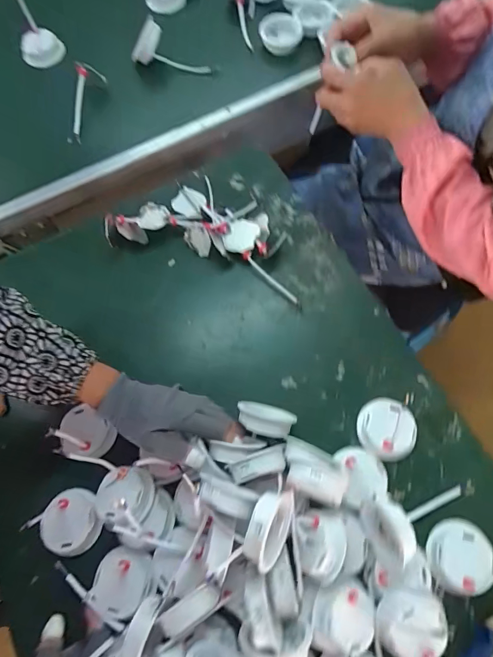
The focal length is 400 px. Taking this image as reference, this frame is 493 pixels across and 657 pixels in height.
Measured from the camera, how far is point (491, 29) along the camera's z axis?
611mm

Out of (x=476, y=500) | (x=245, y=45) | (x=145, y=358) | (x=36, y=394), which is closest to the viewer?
(x=36, y=394)

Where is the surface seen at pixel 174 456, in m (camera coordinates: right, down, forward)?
(-0.079, 0.141, 0.441)

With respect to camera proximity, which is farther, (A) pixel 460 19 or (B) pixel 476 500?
(A) pixel 460 19

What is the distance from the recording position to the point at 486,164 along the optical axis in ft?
1.59

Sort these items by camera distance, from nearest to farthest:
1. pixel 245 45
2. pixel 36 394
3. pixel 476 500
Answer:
1. pixel 36 394
2. pixel 476 500
3. pixel 245 45

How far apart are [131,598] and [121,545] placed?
0.182 feet

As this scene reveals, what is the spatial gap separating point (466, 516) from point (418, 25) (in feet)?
2.12

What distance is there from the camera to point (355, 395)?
0.53 metres

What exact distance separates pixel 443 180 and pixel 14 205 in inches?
24.82

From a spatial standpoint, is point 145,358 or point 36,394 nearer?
point 36,394

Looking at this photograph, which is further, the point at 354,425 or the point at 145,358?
the point at 145,358

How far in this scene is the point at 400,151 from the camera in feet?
1.73

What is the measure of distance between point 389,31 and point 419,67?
5.11 inches

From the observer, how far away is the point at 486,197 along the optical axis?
0.49 metres

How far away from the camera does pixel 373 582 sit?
44.1 centimetres

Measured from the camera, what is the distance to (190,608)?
411mm

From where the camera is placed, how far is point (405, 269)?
711 mm

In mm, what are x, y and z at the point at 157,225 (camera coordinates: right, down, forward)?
(-133, -154, 599)

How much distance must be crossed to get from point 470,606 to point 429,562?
68 mm

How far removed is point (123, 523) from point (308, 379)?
0.934ft

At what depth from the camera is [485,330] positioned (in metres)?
1.38

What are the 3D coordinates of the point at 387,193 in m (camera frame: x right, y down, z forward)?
(0.242, -0.231, 0.686)
